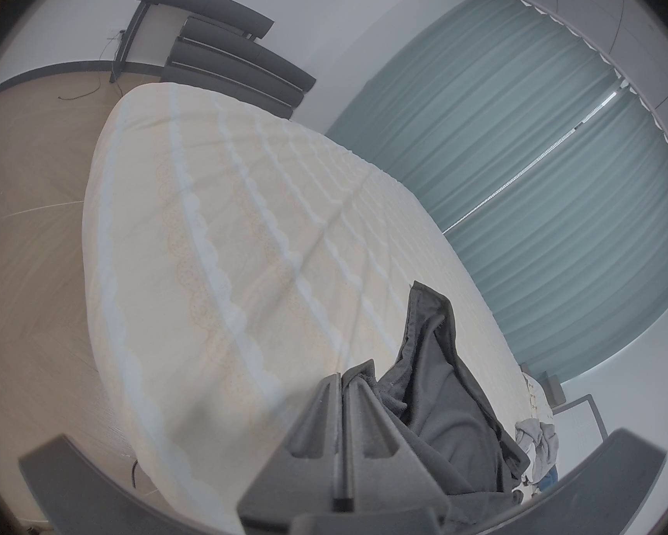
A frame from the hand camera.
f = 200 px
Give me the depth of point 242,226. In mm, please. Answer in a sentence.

Seen from the camera, point 242,226 lies at a depth of 178 mm.

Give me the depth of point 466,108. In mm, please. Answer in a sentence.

Seen from the camera, point 466,108 lies at a depth of 1158 mm.

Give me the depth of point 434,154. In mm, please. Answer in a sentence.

Seen from the camera, point 434,154 lies at a depth of 1405 mm.

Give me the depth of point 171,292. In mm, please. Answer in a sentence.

Seen from the camera, point 171,292 lies at a depth of 110 mm.

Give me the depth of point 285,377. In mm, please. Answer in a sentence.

Seen from the camera, point 285,377 lies at a depth of 129 mm.

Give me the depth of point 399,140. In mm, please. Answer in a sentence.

Seen from the camera, point 399,140 lies at a depth of 1561 mm.

